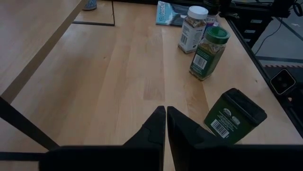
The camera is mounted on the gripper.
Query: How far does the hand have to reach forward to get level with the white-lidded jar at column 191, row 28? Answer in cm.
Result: 28.9 cm ahead.
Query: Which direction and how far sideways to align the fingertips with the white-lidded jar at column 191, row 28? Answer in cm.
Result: Estimate: 8.1 cm right.
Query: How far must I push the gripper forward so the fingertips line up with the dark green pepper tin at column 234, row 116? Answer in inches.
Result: 3.6 in or so.
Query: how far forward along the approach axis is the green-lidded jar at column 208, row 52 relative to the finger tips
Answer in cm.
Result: Roughly 20.6 cm ahead of the tips.
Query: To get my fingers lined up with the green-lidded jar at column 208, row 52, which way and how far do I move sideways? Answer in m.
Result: 0.097 m right, approximately.
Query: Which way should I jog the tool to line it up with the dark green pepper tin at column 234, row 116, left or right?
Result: I'd say right.
